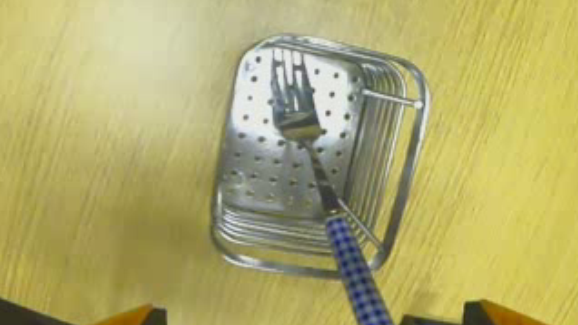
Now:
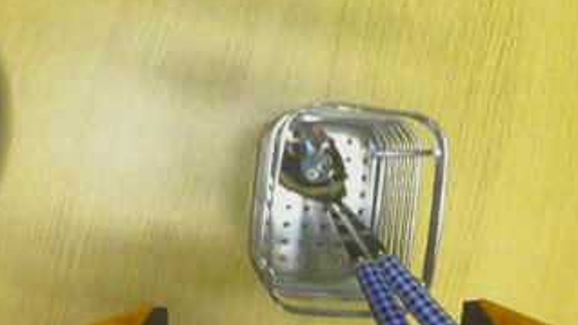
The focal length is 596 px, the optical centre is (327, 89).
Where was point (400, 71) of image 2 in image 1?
[403, 1]
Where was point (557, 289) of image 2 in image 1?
[540, 258]
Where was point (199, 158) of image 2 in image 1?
[172, 80]
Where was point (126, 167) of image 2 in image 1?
[94, 84]
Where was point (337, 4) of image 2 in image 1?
out of view
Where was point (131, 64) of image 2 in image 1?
out of view
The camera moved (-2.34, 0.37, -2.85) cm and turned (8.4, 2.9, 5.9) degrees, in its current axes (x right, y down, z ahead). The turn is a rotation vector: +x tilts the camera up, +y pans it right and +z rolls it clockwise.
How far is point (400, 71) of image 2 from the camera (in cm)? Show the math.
In image 1: (403, 1)
Lens distortion: too large to triangulate
Estimated depth ≈ 36.1 cm
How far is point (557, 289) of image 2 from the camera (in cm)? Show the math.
In image 1: (540, 258)
Lens distortion: too large to triangulate
Estimated depth ≈ 36.1 cm
